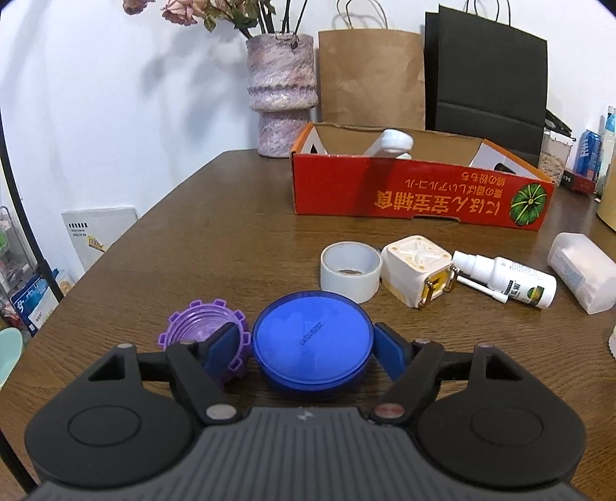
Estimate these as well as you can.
In a depth visualization where nearer surfaces are drawn brighter, which would appear darker, the round blue lid or the vase? Format: JSON
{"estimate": "the vase"}
On a slide of this picture viewed from its printed side, which way from the white spray bottle at (508,279) is the vase, right or left? Format: JSON
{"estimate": "left"}
To group a napkin with the white spray bottle at (508,279), which side of the photo, right or left, should it be placed on? Format: JSON
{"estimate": "right"}
If a grayscale depth render shows close things white and distant things black, which would be blacker, the vase or the white spray bottle at (508,279)? Format: JSON
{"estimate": "the vase"}
If a cover slid in from the right edge of the image, would the cream cube at (417,275) be hidden before or after the round blue lid? Format: JSON
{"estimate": "before"}
After rotating the photo 90 degrees counterclockwise, is the cream cube at (417,275) lower or higher than the round blue lid? Format: JSON
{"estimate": "higher"}
